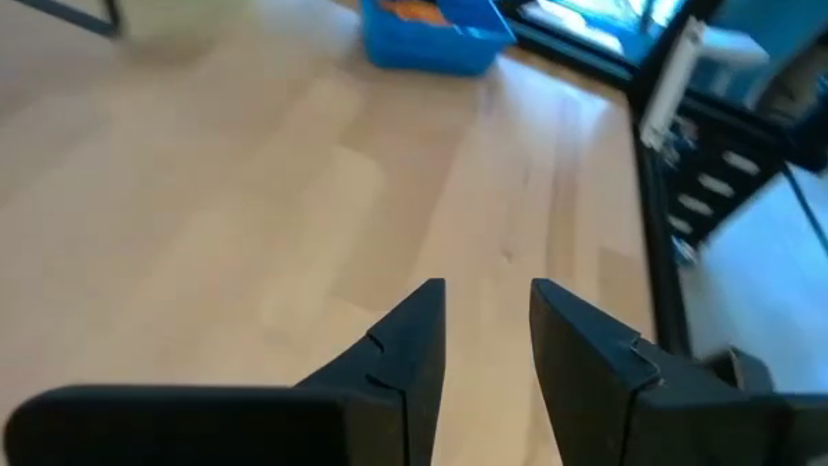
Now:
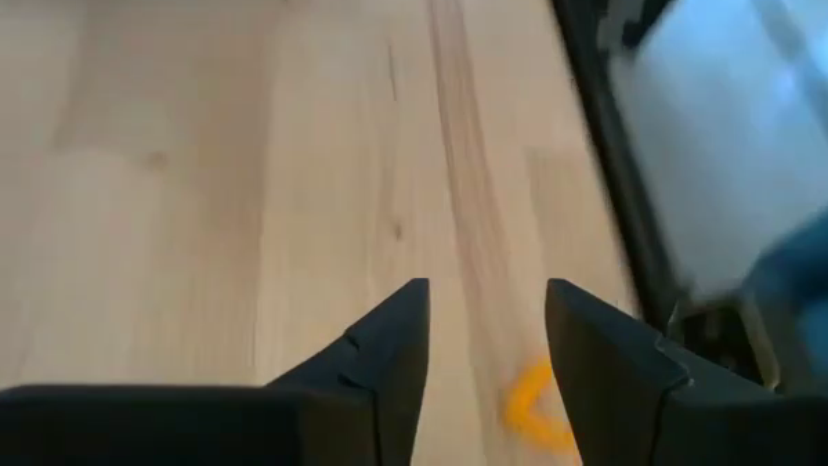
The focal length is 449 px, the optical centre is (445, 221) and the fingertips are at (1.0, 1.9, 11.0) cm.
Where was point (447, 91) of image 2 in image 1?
[557, 197]
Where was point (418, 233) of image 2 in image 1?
[522, 262]
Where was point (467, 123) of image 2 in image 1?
[566, 218]
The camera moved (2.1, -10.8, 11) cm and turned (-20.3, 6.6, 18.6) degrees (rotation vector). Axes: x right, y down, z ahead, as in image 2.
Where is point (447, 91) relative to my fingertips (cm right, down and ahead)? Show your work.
In image 1: (557, 197)
Lens distortion: small
With the camera's turn undone = (557, 197) rotated by (20.3, -6.6, -18.6) degrees = (470, 2)
Shift in y = 2 - 91 = -89 px
Pixels from centre = 2 - 221 = -219 px
Depth = (focal length * move down - pixels from centre * move ahead) / shift = (449 * (-10.8) - (-219) * 11) / (-89) = (-4849.2 - (-2409)) / (-89) = -2440.2 / (-89) = 27.4 cm
Right of the camera = (x - centre x) * depth / focal length = (447 - 445) * 27.4 / 449 = 0.1 cm
Down from the camera = (y - centre y) * depth / focal length = (91 - 221) * 27.4 / 449 = -7.9 cm
From the fingertips = (right, down, depth) - fingertips = (0.1, -7.9, 27.4) - (1.0, 1.9, 11.0) = (-0.9, -9.8, 16.4) cm
Between the fingers? no
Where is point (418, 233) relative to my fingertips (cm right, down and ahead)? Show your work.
In image 1: (522, 262)
Lens distortion: small
With the camera's turn undone = (522, 262) rotated by (20.3, -6.6, -18.6) degrees = (455, 84)
Shift in y = 84 - 233 = -149 px
Pixels from centre = 84 - 221 = -137 px
Depth = (focal length * move down - pixels from centre * move ahead) / shift = (449 * (-10.8) - (-137) * 11) / (-149) = (-4849.2 - (-1507)) / (-149) = -3342.2 / (-149) = 22.4 cm
Right of the camera = (x - centre x) * depth / focal length = (418 - 445) * 22.4 / 449 = -1.3 cm
Down from the camera = (y - centre y) * depth / focal length = (233 - 221) * 22.4 / 449 = 0.6 cm
From the fingertips = (right, down, depth) - fingertips = (-1.3, 0.6, 22.4) - (1.0, 1.9, 11.0) = (-2.3, -1.3, 11.4) cm
Between the fingers? no
